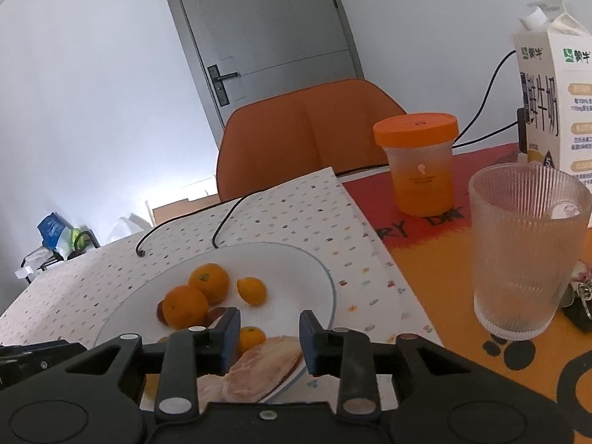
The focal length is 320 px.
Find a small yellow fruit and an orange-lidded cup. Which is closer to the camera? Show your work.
Small yellow fruit: pixel (252, 290), depth ≈ 26.2 cm
Orange-lidded cup: pixel (419, 160), depth ≈ 29.5 cm
Comparison: 26.2 < 29.5
Answer: small yellow fruit
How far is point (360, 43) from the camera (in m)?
1.310
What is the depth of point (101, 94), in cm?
146.4
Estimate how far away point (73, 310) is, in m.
0.378
